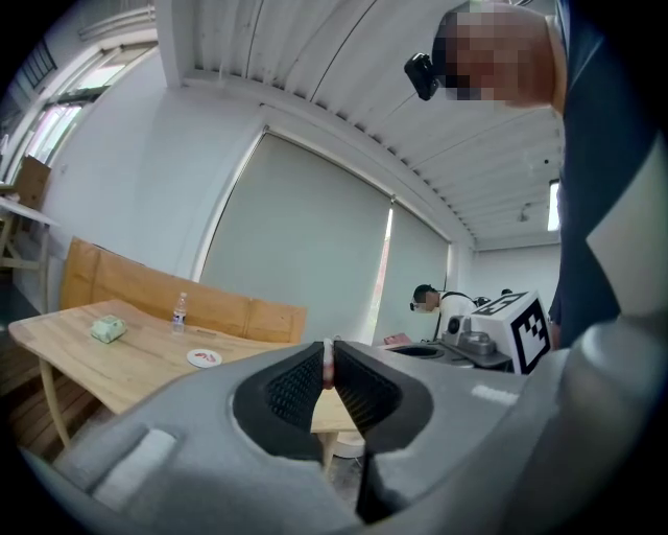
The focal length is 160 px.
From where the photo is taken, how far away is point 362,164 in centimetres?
161.1

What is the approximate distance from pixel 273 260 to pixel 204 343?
796 mm

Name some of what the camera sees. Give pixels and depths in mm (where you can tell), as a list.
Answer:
- plate (206, 359): 512 mm
- small pink-and-white shrimp (328, 359)

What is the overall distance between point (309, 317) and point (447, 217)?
2582 mm

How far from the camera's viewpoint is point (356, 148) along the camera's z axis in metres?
1.493

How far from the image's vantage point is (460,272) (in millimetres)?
2430

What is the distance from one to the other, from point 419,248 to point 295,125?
221.0 centimetres

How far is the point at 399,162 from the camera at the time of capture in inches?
67.07

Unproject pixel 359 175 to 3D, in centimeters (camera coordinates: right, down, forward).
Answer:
(31.5, -108.1, 169.4)

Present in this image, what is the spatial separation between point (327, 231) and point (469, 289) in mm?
3145

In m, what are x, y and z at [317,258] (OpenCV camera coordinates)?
(-0.140, -0.074, 1.457)

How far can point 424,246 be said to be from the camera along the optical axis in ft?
7.306

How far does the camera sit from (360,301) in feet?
5.460

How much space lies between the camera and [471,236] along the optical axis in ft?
8.809

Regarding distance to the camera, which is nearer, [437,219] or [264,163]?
[264,163]

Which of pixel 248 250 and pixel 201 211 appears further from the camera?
pixel 248 250

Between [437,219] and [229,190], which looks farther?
[437,219]

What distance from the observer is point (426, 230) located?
2278 millimetres
